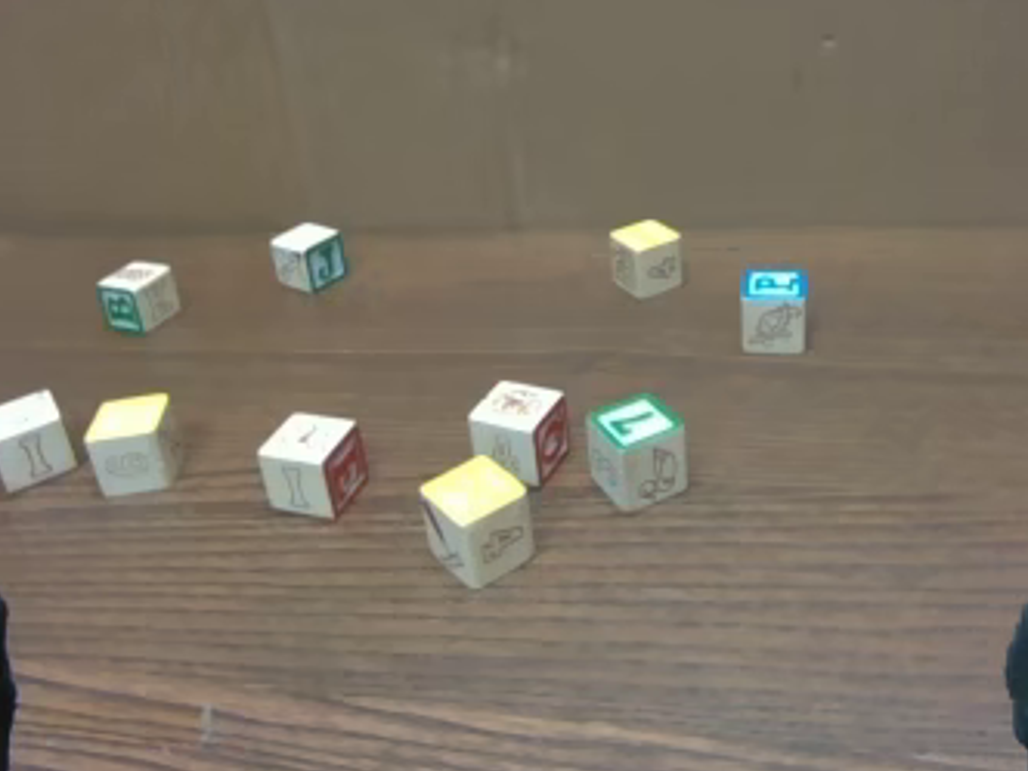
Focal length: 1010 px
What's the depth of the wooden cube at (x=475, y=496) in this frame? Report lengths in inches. 14.3
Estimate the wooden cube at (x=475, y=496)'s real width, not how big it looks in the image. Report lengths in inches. 1.6
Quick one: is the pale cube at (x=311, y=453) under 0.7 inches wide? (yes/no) No
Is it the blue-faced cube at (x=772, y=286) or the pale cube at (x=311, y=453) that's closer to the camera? pale cube
